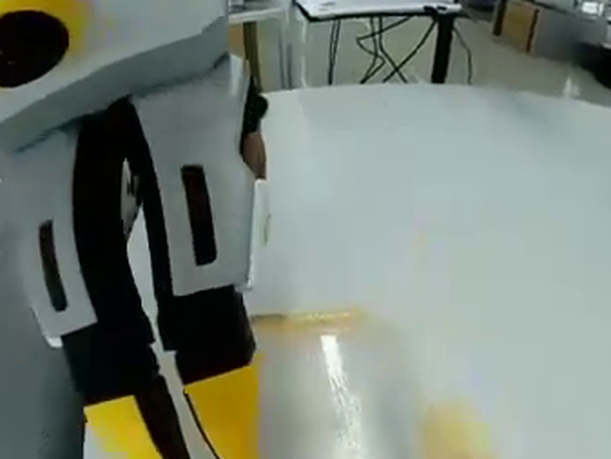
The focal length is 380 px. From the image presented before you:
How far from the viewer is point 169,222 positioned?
0.097 metres

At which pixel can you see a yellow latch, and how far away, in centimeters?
[452, 445], 18.6 centimeters

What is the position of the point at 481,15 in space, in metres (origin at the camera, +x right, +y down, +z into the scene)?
(2.245, -3.232, 4.486)

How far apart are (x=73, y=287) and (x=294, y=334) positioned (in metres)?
0.183

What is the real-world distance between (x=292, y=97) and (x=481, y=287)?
0.453m

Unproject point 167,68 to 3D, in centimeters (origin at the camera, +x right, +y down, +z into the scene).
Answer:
(-3.6, -4.1, 8.7)

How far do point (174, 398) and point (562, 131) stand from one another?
62.5 cm

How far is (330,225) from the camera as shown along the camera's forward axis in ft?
1.132

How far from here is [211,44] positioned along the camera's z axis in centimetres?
8.5

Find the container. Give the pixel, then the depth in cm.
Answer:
(372, 405), 21.4 cm

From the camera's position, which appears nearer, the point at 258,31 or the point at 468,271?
the point at 468,271

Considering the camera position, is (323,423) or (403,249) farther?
(403,249)

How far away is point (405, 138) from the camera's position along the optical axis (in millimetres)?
468

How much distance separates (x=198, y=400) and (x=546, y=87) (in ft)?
12.789

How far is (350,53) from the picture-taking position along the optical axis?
8.738 feet

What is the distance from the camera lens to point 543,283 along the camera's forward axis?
10.71 inches

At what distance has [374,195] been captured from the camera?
377mm

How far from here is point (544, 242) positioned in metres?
0.310

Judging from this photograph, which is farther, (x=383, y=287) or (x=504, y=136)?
(x=504, y=136)
